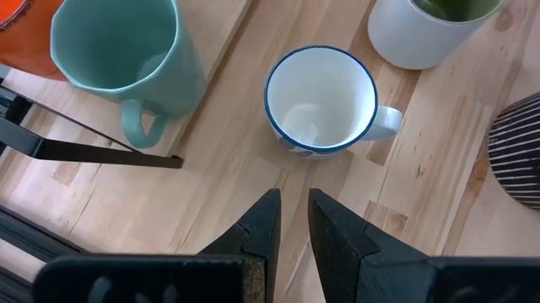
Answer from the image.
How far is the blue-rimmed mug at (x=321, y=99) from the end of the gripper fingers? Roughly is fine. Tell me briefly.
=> Close to 20 cm.
